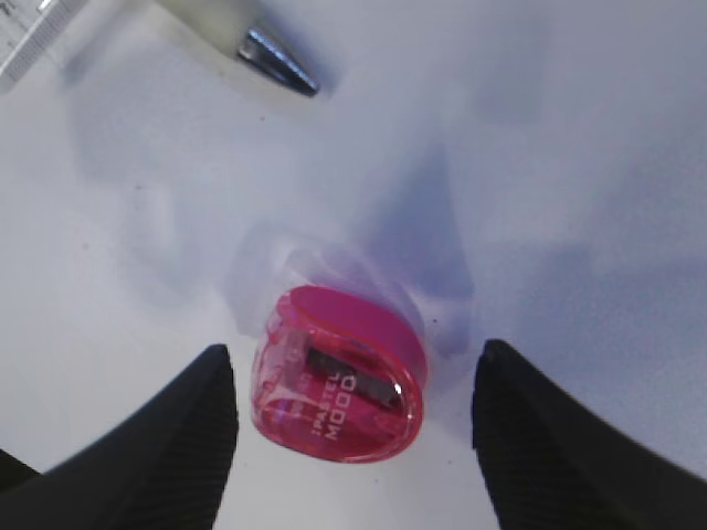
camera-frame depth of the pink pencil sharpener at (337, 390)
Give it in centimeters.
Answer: The depth is 12.0 cm.
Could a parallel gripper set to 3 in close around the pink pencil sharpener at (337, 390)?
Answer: yes
